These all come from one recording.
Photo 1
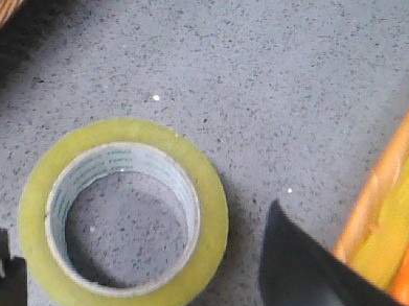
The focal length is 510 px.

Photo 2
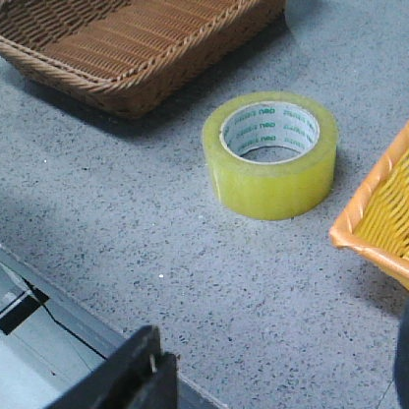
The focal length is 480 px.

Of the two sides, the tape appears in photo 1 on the left.
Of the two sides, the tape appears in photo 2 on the right.
